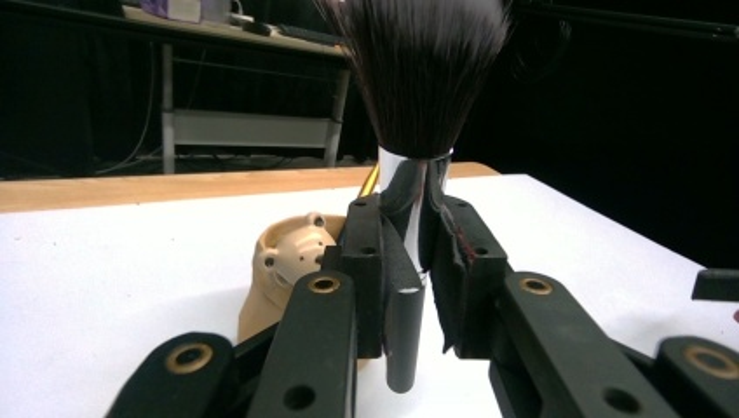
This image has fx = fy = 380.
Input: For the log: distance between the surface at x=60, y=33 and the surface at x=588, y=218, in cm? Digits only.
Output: 153.2
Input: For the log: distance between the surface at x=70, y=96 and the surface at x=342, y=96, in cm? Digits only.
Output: 101.9
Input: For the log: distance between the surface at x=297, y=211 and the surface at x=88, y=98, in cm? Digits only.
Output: 139.4
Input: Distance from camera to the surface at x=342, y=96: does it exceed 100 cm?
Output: yes
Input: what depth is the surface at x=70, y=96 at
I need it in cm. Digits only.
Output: 125.0
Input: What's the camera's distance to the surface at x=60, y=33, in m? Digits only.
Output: 1.171
